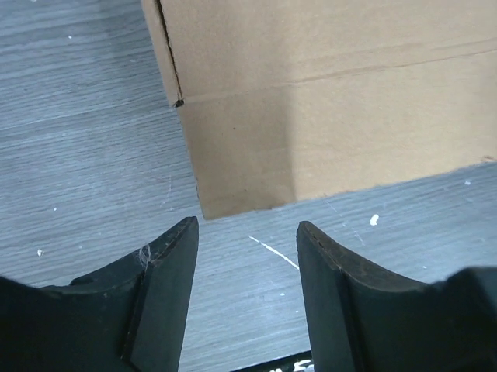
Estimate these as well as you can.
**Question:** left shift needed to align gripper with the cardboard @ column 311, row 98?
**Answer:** no

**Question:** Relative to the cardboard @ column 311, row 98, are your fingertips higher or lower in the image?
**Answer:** In the image, the fingertips appear lower than the cardboard @ column 311, row 98.

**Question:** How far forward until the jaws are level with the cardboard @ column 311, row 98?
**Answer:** Looks like 3.0 centimeters.

